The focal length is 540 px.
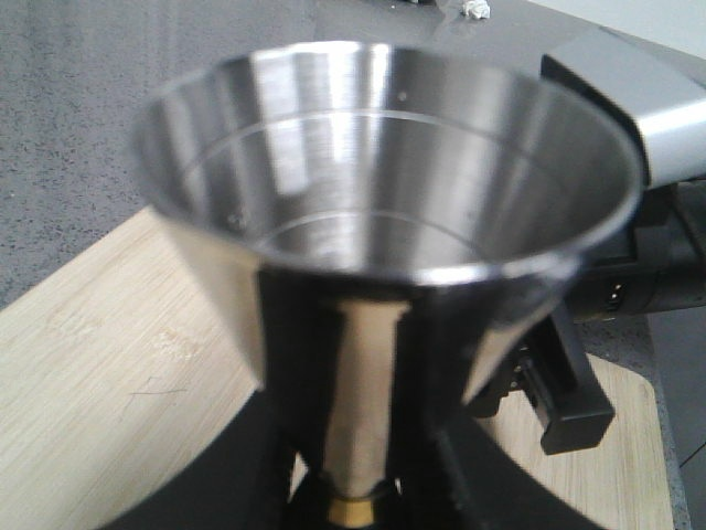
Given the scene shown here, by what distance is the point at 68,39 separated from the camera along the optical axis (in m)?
0.47

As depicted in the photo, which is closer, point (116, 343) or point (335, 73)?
point (335, 73)

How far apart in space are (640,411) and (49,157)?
35.9cm

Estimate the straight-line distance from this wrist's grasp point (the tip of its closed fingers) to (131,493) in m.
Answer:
0.11

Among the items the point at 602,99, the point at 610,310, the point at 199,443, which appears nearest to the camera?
the point at 602,99

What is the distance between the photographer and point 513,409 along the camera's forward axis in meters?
0.24

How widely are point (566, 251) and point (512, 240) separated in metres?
0.04

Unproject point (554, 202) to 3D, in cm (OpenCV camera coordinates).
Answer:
(3.4, -0.7, 9.2)

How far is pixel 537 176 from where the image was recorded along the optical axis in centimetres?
9.6

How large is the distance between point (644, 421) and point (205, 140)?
9.99 inches

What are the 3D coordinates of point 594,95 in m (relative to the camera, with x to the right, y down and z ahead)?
(0.077, -0.047, 0.176)

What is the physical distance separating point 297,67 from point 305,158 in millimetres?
17

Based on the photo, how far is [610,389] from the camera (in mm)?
269

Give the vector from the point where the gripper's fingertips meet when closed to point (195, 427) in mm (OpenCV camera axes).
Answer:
(-58, 35, 86)

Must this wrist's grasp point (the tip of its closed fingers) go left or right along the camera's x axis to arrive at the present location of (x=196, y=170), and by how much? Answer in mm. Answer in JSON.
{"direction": "left", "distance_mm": 24}

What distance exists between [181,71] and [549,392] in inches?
16.55

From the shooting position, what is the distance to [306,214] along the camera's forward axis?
111 mm

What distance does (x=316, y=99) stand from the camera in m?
0.10

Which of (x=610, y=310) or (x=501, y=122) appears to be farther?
(x=610, y=310)

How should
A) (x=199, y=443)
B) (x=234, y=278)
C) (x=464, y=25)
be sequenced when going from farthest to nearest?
(x=464, y=25)
(x=199, y=443)
(x=234, y=278)

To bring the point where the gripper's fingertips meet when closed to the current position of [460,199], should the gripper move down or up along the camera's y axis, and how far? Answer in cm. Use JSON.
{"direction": "up", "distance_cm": 4.2}

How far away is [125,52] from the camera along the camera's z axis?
1.585 feet

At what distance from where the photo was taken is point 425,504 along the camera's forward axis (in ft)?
0.22

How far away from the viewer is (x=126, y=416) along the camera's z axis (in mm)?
199

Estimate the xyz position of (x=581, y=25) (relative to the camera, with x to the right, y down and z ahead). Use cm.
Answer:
(46.6, -44.2, 112.1)

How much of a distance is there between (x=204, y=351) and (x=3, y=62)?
13.01 inches

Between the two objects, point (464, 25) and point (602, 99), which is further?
point (464, 25)
